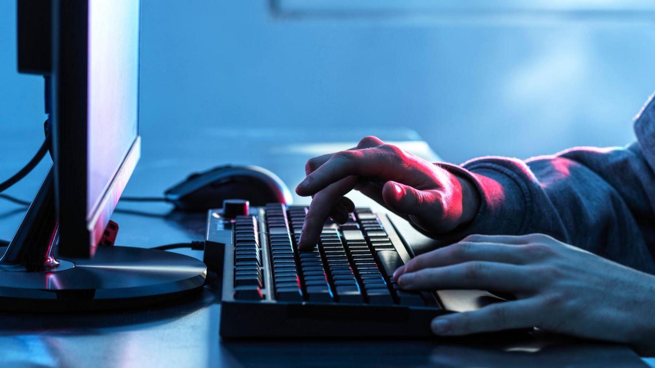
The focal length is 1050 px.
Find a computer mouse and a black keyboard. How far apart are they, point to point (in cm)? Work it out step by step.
Computer mouse: pixel (228, 187), depth ~ 111.3 cm
Black keyboard: pixel (313, 278), depth ~ 71.3 cm
Offset in the image plane ~ 11.3 cm
Depth offset = 111.3 - 71.3 = 40.0 cm
Total distance = sqrt(offset in the image plane**2 + depth offset**2) = sqrt(11.3**2 + 40.0**2) = 41.6 cm
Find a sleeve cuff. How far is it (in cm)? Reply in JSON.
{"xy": [492, 198], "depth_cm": 92.9}
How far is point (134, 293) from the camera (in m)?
0.742
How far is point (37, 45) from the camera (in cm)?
68.8
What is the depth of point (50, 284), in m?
0.735
